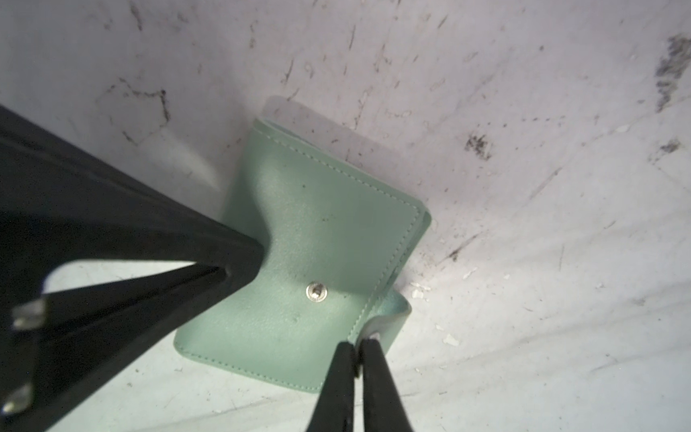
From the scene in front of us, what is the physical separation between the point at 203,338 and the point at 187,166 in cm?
7.0

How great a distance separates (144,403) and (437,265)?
17.2 centimetres

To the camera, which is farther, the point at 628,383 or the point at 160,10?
the point at 628,383

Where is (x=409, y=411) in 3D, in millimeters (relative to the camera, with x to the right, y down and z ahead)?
(39, 109, 166)

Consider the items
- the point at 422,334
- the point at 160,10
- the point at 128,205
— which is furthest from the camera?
the point at 422,334

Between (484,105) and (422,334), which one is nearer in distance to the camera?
(484,105)

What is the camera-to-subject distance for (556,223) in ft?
0.41

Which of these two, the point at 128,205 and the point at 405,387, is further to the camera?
the point at 405,387

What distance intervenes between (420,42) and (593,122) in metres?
0.08

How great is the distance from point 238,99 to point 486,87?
9.8cm

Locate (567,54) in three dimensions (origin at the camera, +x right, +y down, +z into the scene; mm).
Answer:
(88, -60, 101)

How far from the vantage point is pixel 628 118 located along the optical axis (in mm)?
110

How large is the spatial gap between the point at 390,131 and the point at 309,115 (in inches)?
1.31

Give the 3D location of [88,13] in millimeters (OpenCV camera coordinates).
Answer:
(-88, -65, 93)

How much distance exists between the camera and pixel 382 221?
10.7 centimetres

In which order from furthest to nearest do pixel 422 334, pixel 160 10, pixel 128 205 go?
1. pixel 422 334
2. pixel 160 10
3. pixel 128 205

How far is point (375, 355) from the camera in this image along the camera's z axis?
86 millimetres

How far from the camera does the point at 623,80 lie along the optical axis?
10.5 centimetres

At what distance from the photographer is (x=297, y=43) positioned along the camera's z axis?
0.319ft

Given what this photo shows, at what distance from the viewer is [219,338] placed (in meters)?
0.12

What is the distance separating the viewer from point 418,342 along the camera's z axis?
0.15 m

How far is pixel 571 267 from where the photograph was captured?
135mm
